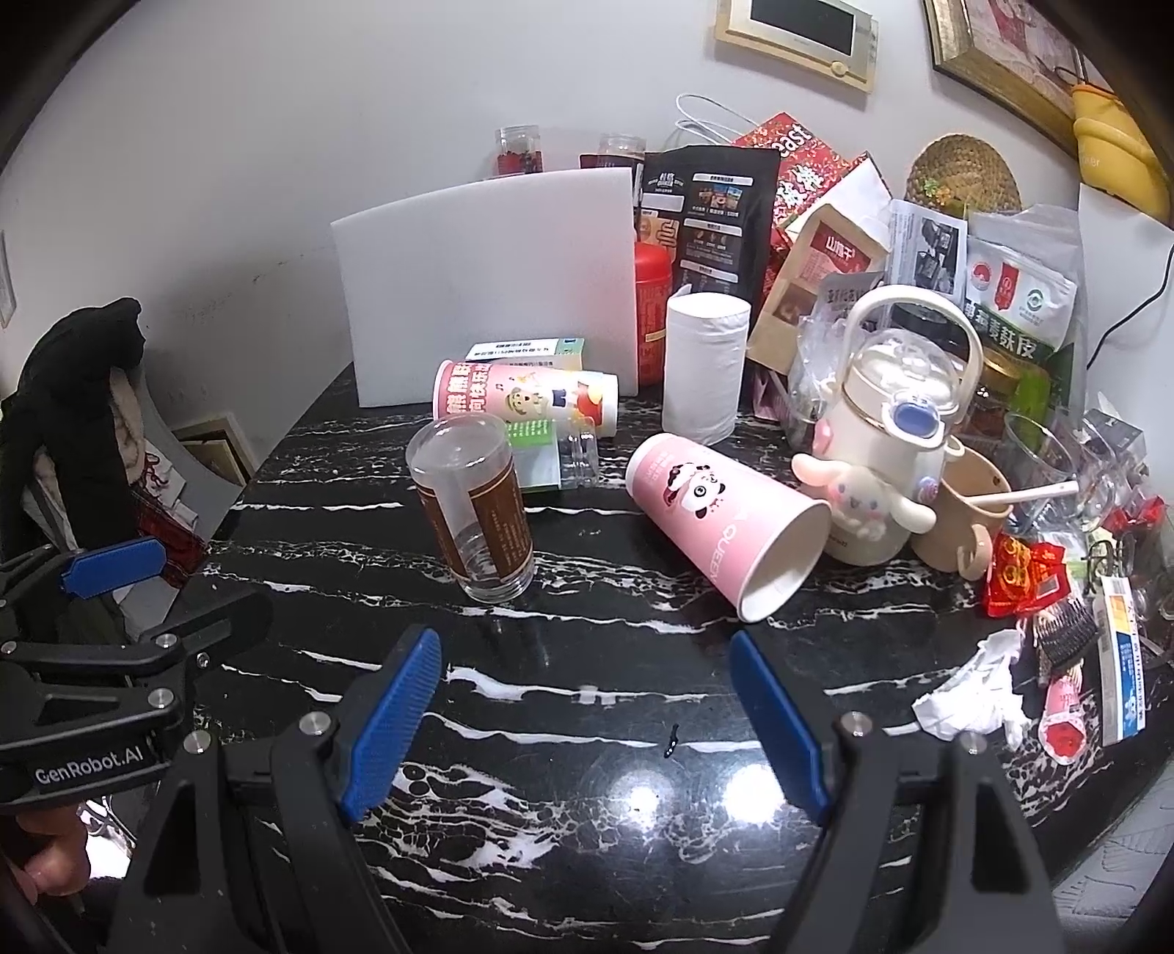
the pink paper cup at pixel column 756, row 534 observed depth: 23.6 centimetres
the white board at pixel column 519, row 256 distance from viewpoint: 40.1 centimetres
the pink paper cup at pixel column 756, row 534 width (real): 7.1 centimetres
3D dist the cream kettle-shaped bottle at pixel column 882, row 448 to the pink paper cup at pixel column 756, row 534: 10.0 centimetres
